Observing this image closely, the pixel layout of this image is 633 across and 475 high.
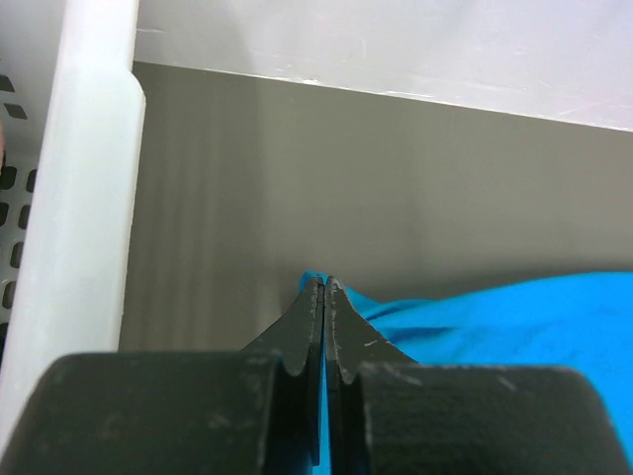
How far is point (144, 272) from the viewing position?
17.1cm

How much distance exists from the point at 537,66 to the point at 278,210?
6.57 inches

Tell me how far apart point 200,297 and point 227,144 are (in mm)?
77

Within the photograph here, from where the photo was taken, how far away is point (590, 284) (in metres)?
0.24

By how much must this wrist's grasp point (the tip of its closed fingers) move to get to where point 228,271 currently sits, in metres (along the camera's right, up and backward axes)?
(-0.045, 0.003, -0.033)

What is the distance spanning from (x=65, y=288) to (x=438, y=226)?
192 mm

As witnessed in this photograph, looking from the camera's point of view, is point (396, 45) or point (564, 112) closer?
point (396, 45)

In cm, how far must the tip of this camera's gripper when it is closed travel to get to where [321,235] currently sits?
5.5

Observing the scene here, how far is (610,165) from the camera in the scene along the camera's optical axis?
0.28 m

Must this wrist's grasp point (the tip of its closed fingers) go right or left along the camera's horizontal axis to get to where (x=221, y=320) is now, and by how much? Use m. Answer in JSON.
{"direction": "left", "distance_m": 0.047}

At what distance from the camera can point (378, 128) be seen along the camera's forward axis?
225mm

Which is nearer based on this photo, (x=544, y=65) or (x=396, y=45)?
(x=396, y=45)

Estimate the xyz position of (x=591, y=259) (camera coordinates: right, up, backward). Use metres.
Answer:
(0.179, -0.014, -0.253)

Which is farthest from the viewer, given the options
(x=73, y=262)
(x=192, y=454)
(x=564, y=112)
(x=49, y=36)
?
(x=564, y=112)

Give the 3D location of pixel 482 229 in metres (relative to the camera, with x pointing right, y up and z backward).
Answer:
(0.096, 0.005, -0.231)

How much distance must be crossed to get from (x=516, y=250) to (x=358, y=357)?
0.20 meters

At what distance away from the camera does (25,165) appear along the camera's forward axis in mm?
161

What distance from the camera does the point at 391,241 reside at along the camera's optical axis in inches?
8.30

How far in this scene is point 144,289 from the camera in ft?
0.55

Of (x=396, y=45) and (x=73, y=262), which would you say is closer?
(x=73, y=262)

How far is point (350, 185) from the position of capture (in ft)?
0.69

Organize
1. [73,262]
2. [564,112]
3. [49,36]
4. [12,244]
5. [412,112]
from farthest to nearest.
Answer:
[564,112]
[412,112]
[12,244]
[49,36]
[73,262]

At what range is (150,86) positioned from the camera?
0.624ft

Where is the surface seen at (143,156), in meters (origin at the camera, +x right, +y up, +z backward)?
(-0.084, 0.038, -0.182)

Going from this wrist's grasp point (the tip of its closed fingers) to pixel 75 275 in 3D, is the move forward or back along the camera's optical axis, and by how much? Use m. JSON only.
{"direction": "back", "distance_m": 0.080}

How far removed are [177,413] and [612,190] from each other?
33.2 cm

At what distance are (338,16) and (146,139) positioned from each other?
0.11m
